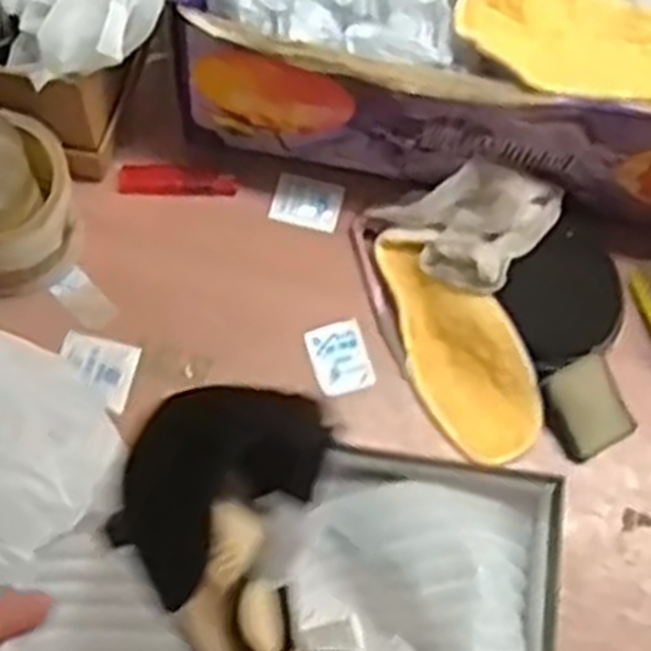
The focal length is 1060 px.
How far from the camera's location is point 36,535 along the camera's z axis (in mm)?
553

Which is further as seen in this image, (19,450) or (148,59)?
(148,59)

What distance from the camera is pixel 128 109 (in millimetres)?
741

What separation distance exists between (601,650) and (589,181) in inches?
11.38

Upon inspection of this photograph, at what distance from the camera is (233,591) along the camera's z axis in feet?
1.109

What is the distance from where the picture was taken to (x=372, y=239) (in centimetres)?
69.9

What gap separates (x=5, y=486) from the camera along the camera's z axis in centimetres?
53.3

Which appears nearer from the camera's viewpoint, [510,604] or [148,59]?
[510,604]

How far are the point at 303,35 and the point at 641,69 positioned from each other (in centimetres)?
18.7

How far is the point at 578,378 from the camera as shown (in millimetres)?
663

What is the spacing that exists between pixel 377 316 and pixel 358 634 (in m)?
0.209

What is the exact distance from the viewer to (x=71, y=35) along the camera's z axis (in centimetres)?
58.9

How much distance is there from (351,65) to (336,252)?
6.00 inches

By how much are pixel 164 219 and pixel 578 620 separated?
14.47 inches

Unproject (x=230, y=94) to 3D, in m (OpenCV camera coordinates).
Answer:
(-0.059, -0.143, 0.658)

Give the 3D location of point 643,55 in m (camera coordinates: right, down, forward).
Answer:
(0.175, -0.149, 0.604)

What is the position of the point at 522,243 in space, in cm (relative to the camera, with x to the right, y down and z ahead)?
(12.1, -5.0, 66.7)

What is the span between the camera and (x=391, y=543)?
0.571 m

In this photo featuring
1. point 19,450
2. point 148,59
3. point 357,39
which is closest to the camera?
point 19,450

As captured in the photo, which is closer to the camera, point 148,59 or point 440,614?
point 440,614

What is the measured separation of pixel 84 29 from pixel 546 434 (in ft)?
1.213

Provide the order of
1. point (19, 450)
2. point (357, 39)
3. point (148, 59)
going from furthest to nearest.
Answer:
point (148, 59), point (357, 39), point (19, 450)

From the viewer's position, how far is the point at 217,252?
719mm
